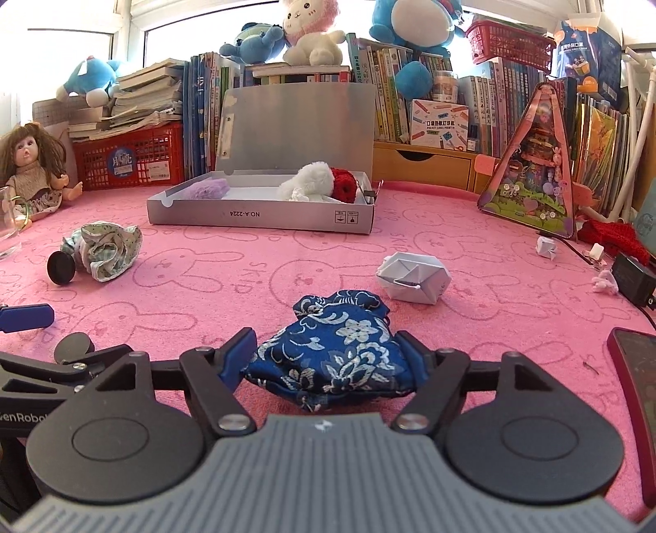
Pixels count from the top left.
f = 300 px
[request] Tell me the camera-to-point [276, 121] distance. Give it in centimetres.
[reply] approximately 56.4 cm
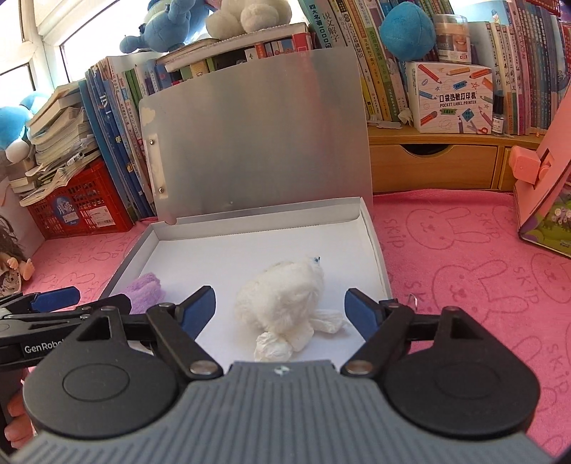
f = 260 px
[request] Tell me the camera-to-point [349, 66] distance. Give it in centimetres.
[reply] approximately 26.2 cm
